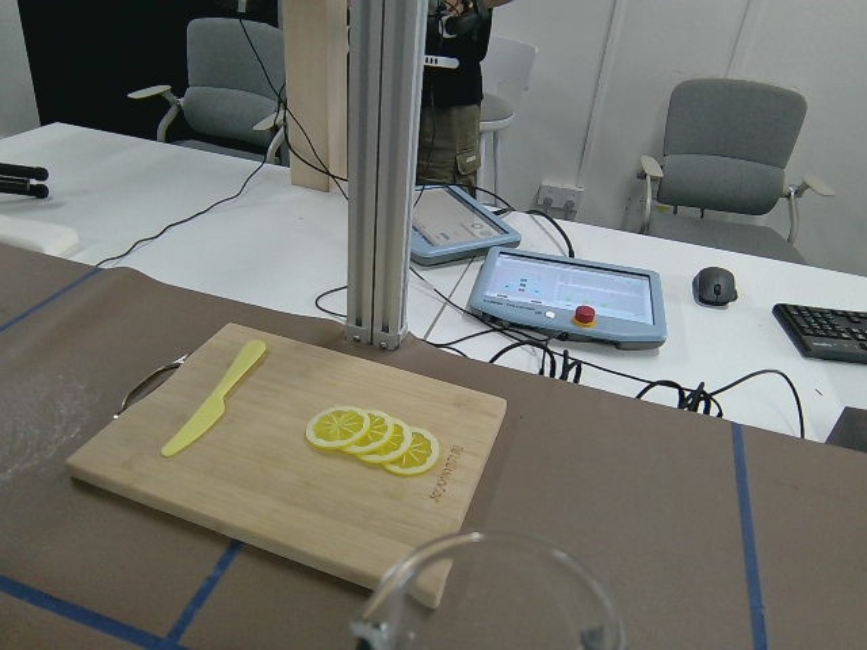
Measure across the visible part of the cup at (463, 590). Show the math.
Physical span ≈ 17.5 cm
Edges: (374, 590), (603, 590)
Span in pixels = 603 - 374 = 229 px
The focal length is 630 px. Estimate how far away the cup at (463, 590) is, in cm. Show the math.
Distance = focal length · physical span / span in pixels = 630 · 17.5 / 229 = 48.1 cm
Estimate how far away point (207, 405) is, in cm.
59.2
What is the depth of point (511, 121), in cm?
220.8
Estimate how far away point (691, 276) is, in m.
1.150
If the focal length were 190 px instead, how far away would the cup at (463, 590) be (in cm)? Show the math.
Distance = focal length · physical span / span in pixels = 190 · 17.5 / 229 = 14.5 cm
